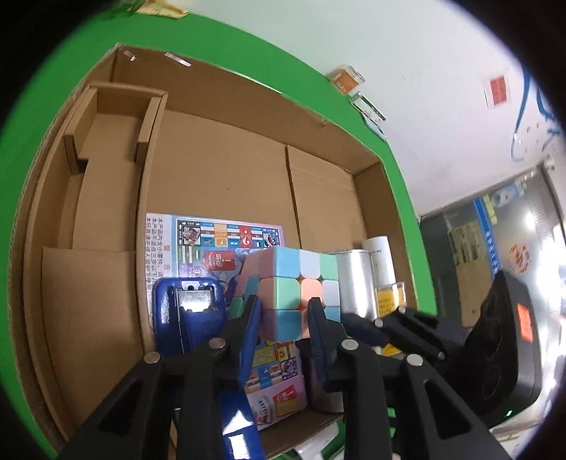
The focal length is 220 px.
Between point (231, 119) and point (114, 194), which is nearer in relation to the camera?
point (114, 194)

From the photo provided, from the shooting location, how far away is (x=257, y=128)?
27.4 cm

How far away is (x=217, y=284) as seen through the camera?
0.147m

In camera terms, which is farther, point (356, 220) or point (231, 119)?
point (356, 220)

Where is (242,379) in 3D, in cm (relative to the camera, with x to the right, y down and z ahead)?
(-1.5, 4.8, 6.5)

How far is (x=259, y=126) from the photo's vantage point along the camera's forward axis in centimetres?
26.9

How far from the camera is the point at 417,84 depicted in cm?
63.7

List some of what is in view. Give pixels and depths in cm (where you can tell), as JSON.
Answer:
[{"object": "blue stapler", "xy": [187, 311]}, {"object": "pastel puzzle cube", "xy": [297, 283], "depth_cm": 13.1}, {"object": "silver can", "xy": [353, 283], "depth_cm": 18.8}, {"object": "colourful flat game box", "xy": [226, 243], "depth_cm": 17.1}, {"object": "cardboard box", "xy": [219, 166], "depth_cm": 23.1}]

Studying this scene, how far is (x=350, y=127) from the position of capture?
22.30 inches

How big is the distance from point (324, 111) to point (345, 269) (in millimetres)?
485

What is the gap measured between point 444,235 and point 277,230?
8.845ft

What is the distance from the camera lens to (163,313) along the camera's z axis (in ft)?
0.386

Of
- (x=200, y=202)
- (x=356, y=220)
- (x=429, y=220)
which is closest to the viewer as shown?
(x=200, y=202)

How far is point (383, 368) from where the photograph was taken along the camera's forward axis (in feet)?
0.206

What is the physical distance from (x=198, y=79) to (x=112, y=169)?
0.464 ft

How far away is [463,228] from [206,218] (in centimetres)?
273.8

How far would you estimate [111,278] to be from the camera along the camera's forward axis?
101 mm

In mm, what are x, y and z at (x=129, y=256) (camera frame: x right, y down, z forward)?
(-97, 8, 112)
